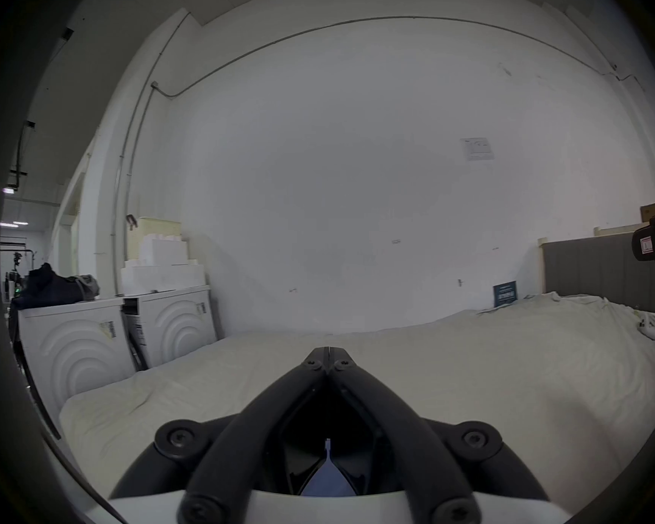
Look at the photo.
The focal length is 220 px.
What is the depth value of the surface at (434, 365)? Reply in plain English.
0.59 m from the camera.
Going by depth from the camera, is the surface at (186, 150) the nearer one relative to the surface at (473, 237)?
No.
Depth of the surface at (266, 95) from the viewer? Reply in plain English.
Around 1.35 m.
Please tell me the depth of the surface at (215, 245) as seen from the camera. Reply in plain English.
About 1.44 m.
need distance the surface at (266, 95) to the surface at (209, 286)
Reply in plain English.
1.55 m or so.
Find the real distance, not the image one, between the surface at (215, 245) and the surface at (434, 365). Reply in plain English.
Straight line: 1.52 m.
